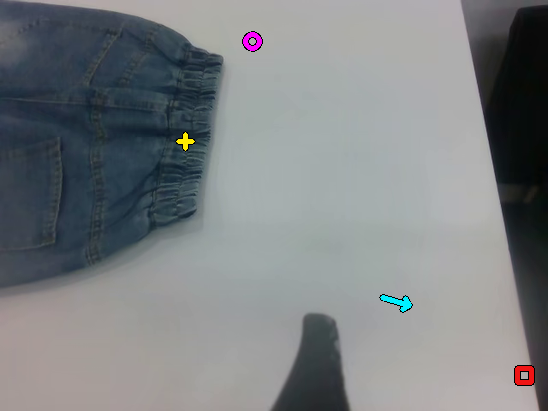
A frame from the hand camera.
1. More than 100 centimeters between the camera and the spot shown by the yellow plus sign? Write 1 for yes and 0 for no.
0
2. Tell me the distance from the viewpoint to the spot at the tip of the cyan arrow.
Around 42.0 centimeters.
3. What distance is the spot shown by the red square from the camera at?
Estimated at 38.9 centimeters.
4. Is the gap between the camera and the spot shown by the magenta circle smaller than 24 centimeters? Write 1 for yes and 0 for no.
0
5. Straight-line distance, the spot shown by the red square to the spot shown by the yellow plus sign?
About 35.7 centimeters.
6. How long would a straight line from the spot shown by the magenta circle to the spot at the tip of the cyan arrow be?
The distance is about 34.6 centimeters.
